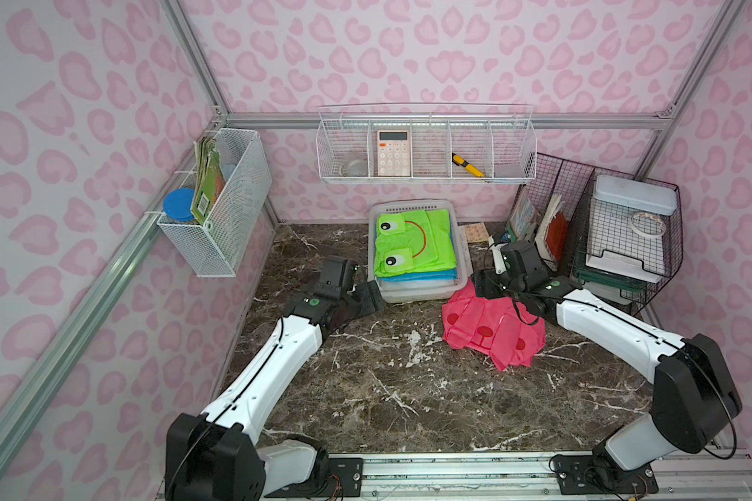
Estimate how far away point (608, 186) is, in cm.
99.4
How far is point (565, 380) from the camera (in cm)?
88.3
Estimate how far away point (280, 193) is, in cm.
118.9
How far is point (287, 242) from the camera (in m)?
1.182
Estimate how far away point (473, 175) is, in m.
0.980
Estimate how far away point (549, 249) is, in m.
1.051
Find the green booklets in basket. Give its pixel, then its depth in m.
(211, 177), 0.743 m
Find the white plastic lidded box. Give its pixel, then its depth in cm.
(621, 240), 89.8 cm
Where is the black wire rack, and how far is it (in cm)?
(620, 233), 91.4 cm
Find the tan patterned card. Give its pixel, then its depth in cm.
(475, 233), 119.1 cm
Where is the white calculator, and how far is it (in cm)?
(393, 156), 95.9 cm
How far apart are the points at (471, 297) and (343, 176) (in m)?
0.488
